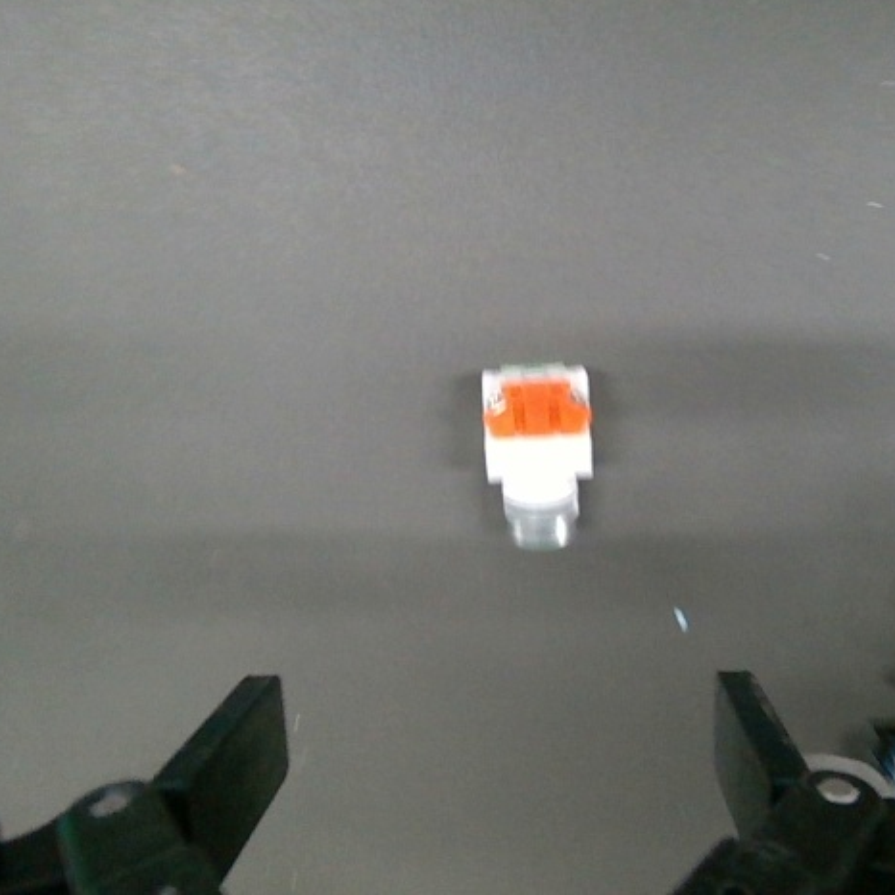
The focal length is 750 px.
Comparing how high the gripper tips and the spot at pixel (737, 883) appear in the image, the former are higher.
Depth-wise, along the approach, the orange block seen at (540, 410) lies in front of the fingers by 0.093 meters.
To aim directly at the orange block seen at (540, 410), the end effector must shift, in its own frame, up.
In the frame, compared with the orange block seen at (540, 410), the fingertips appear lower.
